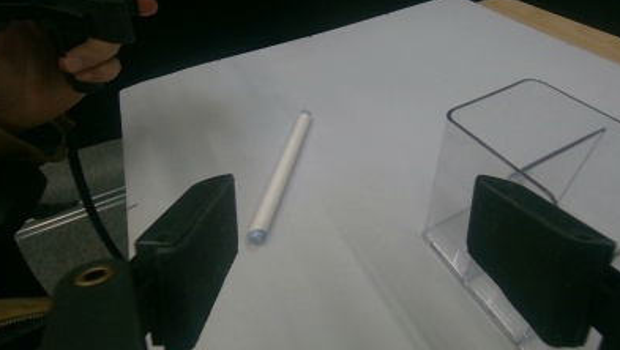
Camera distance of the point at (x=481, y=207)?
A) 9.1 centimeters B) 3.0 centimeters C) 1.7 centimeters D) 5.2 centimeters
A) 9.1 centimeters
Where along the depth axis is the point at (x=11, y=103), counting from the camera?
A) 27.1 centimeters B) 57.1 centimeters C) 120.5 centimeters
A) 27.1 centimeters
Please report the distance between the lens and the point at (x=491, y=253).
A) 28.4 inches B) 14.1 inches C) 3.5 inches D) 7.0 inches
C) 3.5 inches
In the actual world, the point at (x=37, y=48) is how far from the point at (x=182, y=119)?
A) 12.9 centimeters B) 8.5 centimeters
A) 12.9 centimeters
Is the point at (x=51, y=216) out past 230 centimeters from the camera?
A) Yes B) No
B) No
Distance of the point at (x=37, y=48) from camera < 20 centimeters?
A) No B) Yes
A) No
